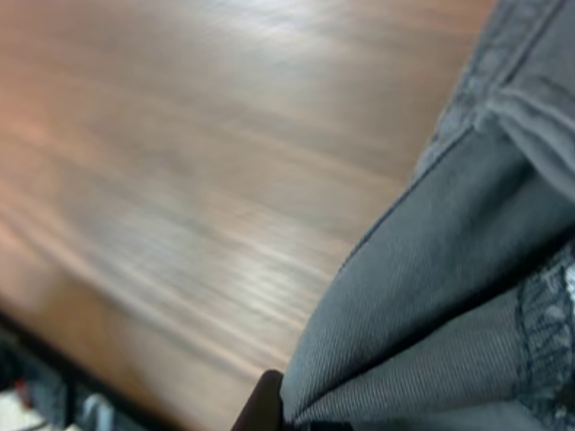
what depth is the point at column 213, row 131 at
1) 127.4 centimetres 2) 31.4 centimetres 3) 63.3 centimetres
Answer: 2
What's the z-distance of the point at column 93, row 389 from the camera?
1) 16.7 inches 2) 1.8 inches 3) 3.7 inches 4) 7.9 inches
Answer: 1
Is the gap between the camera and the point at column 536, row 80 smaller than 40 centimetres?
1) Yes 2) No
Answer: 1
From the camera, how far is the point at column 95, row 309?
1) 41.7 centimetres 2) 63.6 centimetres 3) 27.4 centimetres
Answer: 1
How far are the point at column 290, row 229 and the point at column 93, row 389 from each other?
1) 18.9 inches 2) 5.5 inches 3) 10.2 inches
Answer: 3
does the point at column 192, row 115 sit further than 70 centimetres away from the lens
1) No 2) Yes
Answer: 1
